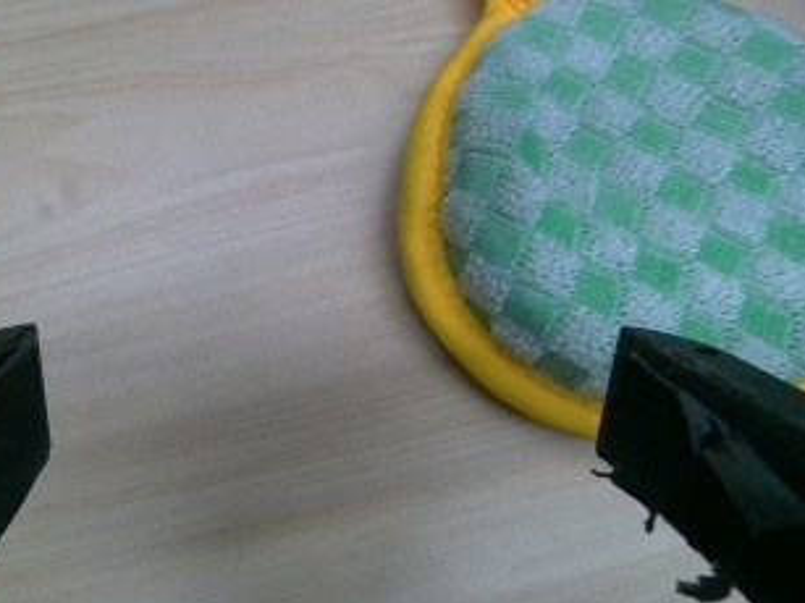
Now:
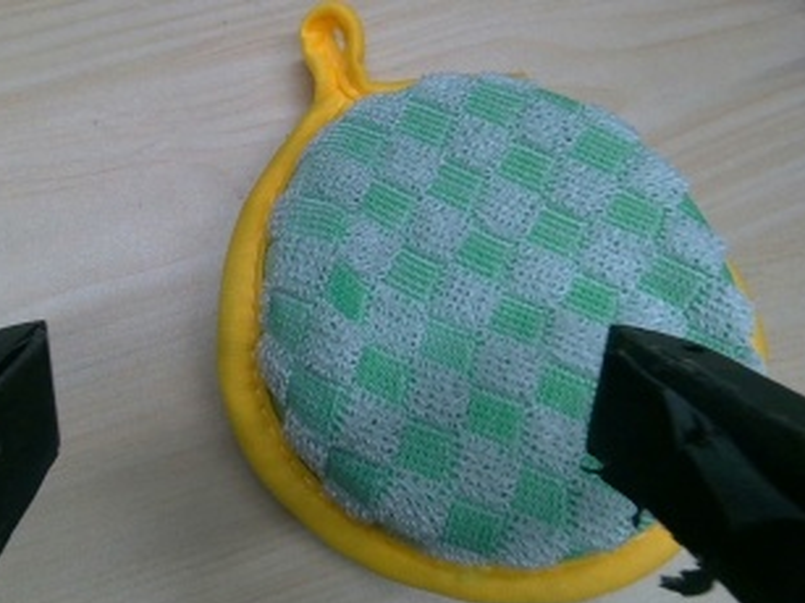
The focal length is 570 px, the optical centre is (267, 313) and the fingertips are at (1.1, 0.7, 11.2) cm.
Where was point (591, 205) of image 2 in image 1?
[754, 97]
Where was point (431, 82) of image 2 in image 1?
out of view
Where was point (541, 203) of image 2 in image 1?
[706, 94]
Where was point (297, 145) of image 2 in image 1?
[475, 44]
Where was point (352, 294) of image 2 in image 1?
[536, 155]
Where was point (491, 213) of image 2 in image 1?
[658, 101]
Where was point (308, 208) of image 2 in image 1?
[497, 85]
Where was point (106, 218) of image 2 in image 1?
[290, 109]
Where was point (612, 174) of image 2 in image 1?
[776, 71]
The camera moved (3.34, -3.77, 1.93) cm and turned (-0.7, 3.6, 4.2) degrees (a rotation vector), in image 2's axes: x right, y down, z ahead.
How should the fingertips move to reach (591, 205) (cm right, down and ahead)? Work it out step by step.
In image 1: (754, 97)
Lens distortion: small
With the camera's turn undone = (754, 97) rotated by (0.7, -3.6, -4.2) degrees = (681, 67)
Disparity in y = 67 − 205 = -138 px
Pixels from centre = 67 − 313 = -246 px
Depth = (focal length × move down − pixels from centre × move ahead) / disparity = (570 × (-3.77) − (-246) × 1.93) / (-138) = (-2148.9 − (-474.78)) / (-138) = -1674.12 / (-138) = 12.1 cm
Right of the camera = (x − centre x) × depth / focal length = (591 − 267) × 12.1 / 570 = 6.9 cm
Down from the camera = (y − centre y) × depth / focal length = (205 − 313) × 12.1 / 570 = -2.3 cm
Offset = (right, down, depth) − fingertips = (6.9, -2.3, 12.1) − (1.1, 0.7, 11.2) = (5.8, -3.0, 0.9) cm
If I closed now, would that point be between the fingertips? no
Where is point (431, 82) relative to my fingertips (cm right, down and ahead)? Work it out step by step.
In image 1: out of view, so can't triangulate
Depth by eye ≈ 12.8 cm
Right of the camera = (x − centre x) × depth / focal length = (431 − 267) × 12.8 / 570 = 3.7 cm
Down from the camera = (y − centre y) × depth / focal length = (82 − 313) × 12.8 / 570 = -5.2 cm
Offset = (right, down, depth) − fingertips = (3.7, -5.2, 12.8) − (1.1, 0.7, 11.2) = (2.6, -5.9, 1.6) cm
If I closed now, would that point be between the fingertips? no
